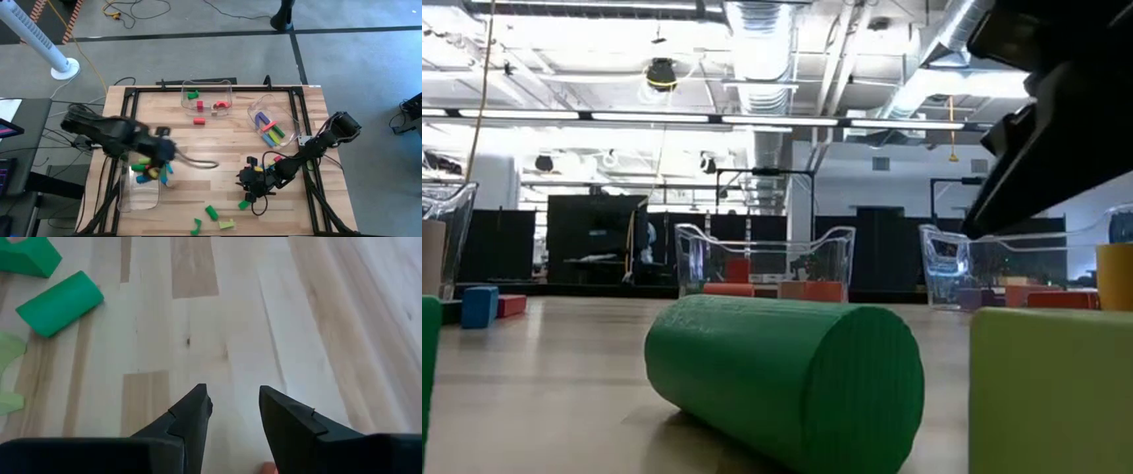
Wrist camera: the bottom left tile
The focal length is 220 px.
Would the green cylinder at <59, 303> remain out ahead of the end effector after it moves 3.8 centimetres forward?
yes

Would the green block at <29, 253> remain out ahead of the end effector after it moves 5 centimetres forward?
yes

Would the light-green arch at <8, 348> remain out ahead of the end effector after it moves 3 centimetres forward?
yes

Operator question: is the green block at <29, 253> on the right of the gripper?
no

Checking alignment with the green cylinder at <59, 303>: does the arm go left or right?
left

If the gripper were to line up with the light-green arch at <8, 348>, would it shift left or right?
left

